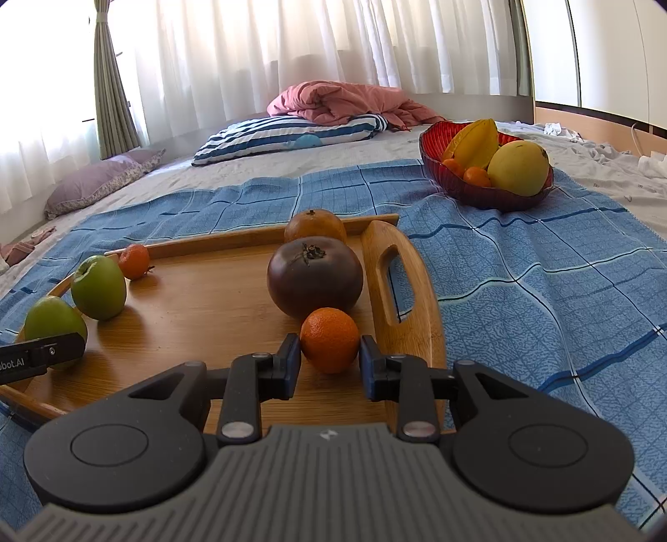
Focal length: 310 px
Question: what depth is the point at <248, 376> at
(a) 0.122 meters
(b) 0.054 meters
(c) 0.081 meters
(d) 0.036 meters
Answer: c

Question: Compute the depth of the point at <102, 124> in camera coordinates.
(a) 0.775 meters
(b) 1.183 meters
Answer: b

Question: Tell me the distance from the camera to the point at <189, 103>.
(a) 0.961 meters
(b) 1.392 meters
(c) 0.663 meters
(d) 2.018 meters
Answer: b

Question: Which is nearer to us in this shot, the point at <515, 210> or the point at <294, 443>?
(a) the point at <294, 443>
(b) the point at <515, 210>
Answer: a

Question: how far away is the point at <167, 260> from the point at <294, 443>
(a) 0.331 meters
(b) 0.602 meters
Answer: a

